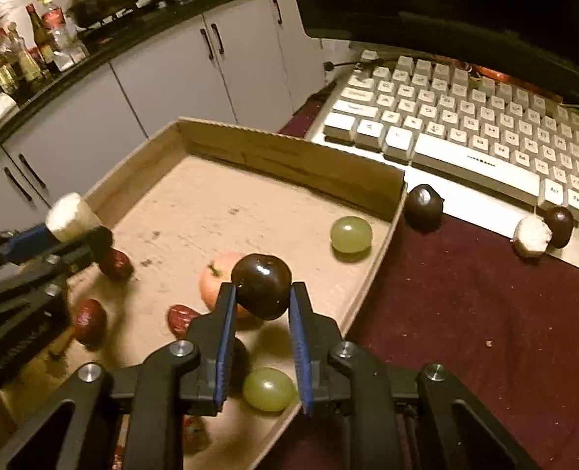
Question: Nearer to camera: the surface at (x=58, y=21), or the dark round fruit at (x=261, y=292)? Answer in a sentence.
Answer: Of the surface at (x=58, y=21) and the dark round fruit at (x=261, y=292), the one in front from the camera's view is the dark round fruit at (x=261, y=292).

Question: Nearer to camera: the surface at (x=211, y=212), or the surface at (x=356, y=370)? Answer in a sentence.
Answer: Of the surface at (x=211, y=212) and the surface at (x=356, y=370), the one in front from the camera's view is the surface at (x=356, y=370).

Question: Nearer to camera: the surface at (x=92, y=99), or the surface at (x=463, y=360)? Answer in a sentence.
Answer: Of the surface at (x=92, y=99) and the surface at (x=463, y=360), the one in front from the camera's view is the surface at (x=463, y=360).

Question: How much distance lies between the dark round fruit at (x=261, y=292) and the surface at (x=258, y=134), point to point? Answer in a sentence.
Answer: A string stretched from the dark round fruit at (x=261, y=292) to the surface at (x=258, y=134) would measure 5.3 inches.

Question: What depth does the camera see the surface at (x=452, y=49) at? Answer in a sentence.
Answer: The image puts the surface at (x=452, y=49) at a depth of 9.0 inches.

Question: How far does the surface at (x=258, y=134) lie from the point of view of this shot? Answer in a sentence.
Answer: Relative to the camera, the surface at (x=258, y=134) sits at a depth of 8.1 inches.

